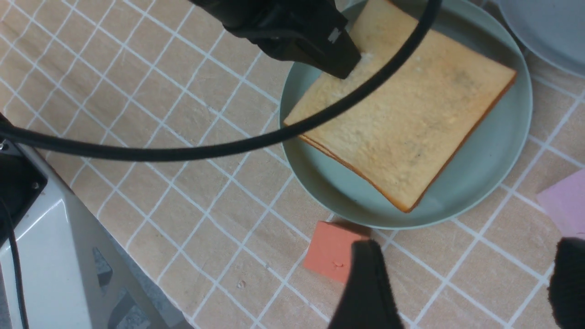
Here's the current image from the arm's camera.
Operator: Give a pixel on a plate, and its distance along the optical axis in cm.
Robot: (x=498, y=169), 29 cm
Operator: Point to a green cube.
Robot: No green cube in view, so I can't say.
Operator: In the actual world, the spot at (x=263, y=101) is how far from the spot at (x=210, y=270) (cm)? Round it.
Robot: 16 cm
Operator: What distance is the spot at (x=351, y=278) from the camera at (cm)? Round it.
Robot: 9 cm
